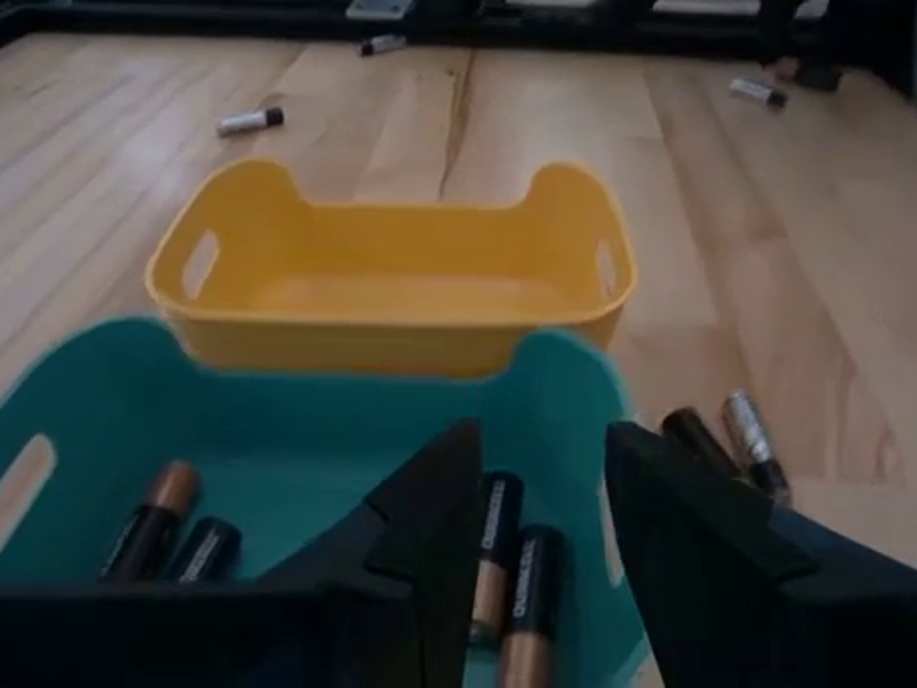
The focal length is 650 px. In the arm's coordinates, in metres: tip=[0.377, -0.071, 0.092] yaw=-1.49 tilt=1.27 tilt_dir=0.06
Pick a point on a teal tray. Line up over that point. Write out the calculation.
Teal tray: at (268, 459)
Where the gripper would land: (506, 666)
Gap right in the image: about -0.076 m
Gap up in the image: about 0.069 m
Image right, in the arm's axes = (cos(yaw), sin(yaw)) = (cos(-1.49), sin(-1.49)) = (0.081, -0.997)
Image up, in the arm's axes = (-sin(yaw), cos(yaw)) = (0.997, 0.081)
Move = gap right * image right + gap up * image up = -0.076 * (0.081, -0.997) + 0.069 * (0.997, 0.081) = (0.063, 0.081) m
Goal = tip + move = (0.377, -0.071) + (0.063, 0.081) = (0.440, 0.010) m
Length of the move = sqrt(0.063^2 + 0.081^2) = 0.103 m
Lined up before the move (within 0.02 m)? 0.103 >= 0.02, so no
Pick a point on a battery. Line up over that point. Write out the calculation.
Battery: at (150, 523)
Where the gripper would land: (506, 666)
Gap right in the image: about -0.100 m
Gap up in the image: about 0.038 m
Image right, in the arm's axes = (cos(yaw), sin(yaw)) = (cos(-1.49), sin(-1.49)) = (0.081, -0.997)
Image up, in the arm's axes = (-sin(yaw), cos(yaw)) = (0.997, 0.081)
Move = gap right * image right + gap up * image up = -0.100 * (0.081, -0.997) + 0.038 * (0.997, 0.081) = (0.030, 0.103) m
Goal = tip + move = (0.377, -0.071) + (0.030, 0.103) = (0.407, 0.032) m
Length of the move = sqrt(0.030^2 + 0.103^2) = 0.107 m
Lined up before the move (within 0.02 m)? 0.107 >= 0.02, so no
